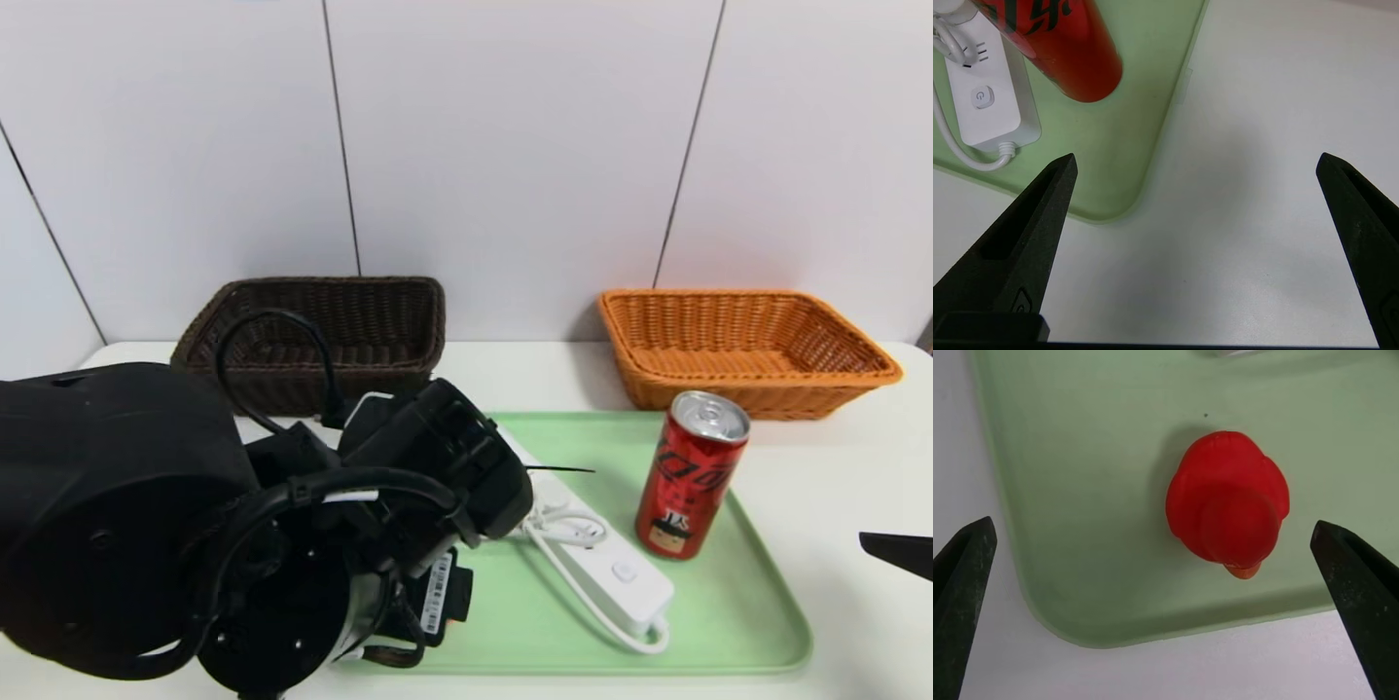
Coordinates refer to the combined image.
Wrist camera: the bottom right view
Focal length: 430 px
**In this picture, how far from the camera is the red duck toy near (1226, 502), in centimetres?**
~14.8 cm.

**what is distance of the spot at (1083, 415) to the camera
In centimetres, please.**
~17.7 cm.

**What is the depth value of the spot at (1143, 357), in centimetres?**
~17.6 cm.

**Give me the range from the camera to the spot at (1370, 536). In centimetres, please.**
~18.6 cm.

